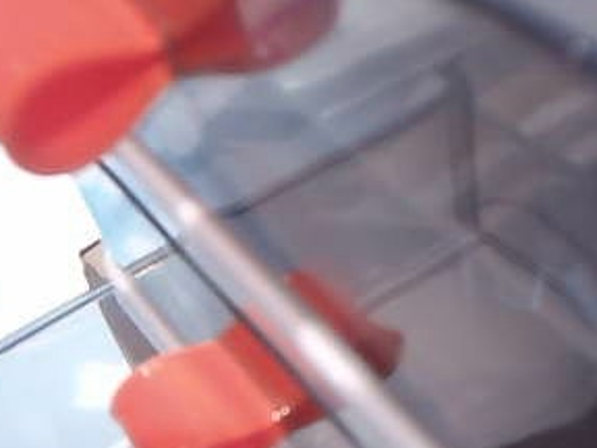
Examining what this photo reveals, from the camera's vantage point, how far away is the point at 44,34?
2.63 inches

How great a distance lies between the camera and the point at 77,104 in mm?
67

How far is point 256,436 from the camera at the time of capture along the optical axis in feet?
0.322

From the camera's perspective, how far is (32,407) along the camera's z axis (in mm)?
325

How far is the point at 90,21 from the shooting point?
0.226 ft

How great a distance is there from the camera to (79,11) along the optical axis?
0.228ft

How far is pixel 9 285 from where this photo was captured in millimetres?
371

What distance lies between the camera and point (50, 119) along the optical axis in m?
0.066
